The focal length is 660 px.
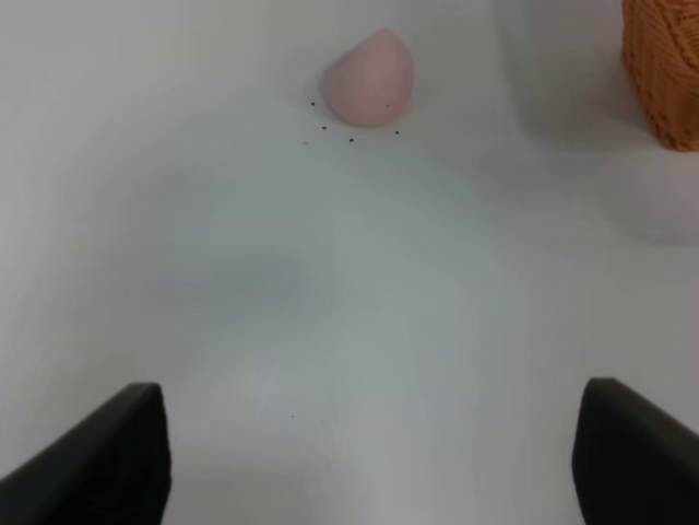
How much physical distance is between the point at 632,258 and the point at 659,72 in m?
0.116

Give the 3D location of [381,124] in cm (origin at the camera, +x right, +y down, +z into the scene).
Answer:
(2.4, -9.9, 48.7)

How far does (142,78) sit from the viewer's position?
51.8 cm

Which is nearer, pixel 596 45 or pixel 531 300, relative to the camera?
pixel 531 300

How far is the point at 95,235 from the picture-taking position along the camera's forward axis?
1.443 ft

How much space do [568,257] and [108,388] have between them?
0.290 meters

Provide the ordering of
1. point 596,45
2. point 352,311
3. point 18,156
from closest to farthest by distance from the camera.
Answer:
point 352,311 < point 18,156 < point 596,45

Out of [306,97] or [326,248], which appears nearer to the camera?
[326,248]

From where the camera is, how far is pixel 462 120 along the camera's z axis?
49.0 centimetres

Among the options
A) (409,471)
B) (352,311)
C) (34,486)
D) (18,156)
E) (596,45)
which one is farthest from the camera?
(596,45)

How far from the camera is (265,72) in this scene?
0.520 metres

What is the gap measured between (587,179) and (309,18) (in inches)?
10.33

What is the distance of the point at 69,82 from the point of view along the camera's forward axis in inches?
20.34

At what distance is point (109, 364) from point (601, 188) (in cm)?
33.6

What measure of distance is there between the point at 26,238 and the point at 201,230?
113mm

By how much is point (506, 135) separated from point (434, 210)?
0.087 meters

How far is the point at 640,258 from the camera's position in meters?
0.425

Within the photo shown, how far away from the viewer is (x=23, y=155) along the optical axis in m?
0.478

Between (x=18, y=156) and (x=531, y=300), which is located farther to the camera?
(x=18, y=156)

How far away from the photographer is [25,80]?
1.702ft

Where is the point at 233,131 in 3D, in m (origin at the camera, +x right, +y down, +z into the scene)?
(-0.084, -0.093, 0.487)

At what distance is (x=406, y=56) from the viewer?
0.514 m

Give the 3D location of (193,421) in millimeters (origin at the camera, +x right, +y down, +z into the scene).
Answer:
(-86, 90, 371)
